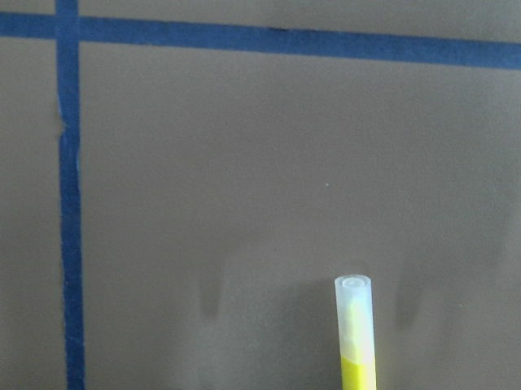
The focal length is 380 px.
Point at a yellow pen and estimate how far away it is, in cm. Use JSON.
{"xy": [352, 288], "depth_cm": 17.0}
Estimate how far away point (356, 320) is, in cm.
17.3
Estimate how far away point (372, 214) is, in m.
0.169
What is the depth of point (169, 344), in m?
0.188
